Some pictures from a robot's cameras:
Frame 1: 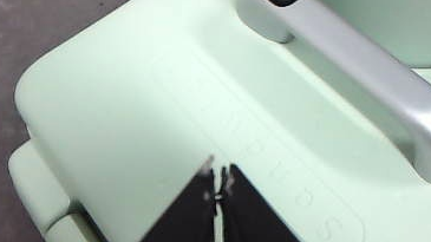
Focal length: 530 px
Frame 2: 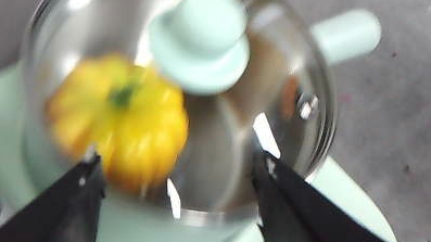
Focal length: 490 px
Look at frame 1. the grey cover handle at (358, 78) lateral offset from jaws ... Right by 6.5 cm.
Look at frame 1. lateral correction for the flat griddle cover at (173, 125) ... Left by 2.5 cm.
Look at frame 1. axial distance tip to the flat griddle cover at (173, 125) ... 15.0 cm.
